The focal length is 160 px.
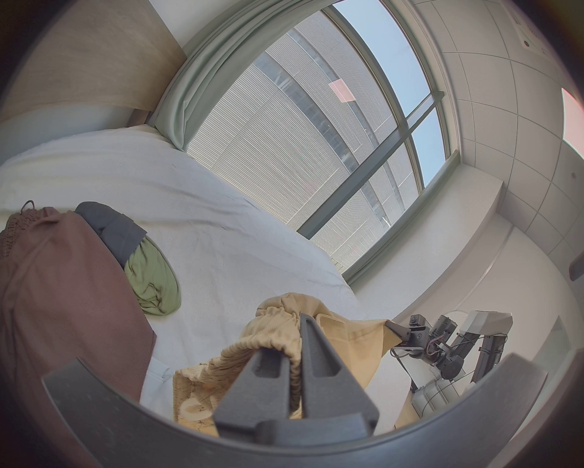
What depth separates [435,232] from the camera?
5.309ft

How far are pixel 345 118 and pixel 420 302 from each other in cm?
239.7

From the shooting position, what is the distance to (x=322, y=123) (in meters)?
1.119

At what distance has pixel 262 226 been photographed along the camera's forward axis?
90.6 cm

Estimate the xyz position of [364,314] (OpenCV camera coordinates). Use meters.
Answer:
(0.551, 0.610, 1.055)

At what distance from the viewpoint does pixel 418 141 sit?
55.89 inches

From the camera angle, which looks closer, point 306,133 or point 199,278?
point 199,278

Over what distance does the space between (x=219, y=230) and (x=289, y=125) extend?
991 mm

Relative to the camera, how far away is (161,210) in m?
0.361

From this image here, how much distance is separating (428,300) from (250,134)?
9.801 ft

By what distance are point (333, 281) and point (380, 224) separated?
1293mm

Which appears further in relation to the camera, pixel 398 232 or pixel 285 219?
pixel 398 232

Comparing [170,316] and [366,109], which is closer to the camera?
[170,316]

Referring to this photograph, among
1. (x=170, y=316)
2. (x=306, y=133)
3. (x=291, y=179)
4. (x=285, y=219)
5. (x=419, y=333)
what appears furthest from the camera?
(x=285, y=219)

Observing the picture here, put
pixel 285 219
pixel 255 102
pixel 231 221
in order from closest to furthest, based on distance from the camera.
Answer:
pixel 231 221, pixel 255 102, pixel 285 219

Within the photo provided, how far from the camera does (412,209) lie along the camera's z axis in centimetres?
178.6

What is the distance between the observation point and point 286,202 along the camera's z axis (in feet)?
4.723

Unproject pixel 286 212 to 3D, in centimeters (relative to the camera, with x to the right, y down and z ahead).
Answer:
(-5.5, -20.7, 149.8)

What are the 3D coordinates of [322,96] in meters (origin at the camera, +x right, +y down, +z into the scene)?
(0.245, -1.083, 0.984)

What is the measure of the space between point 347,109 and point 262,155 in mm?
850

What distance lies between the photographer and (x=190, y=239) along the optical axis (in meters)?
0.394

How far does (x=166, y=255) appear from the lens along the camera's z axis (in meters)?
0.296

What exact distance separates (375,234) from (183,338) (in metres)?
2.239
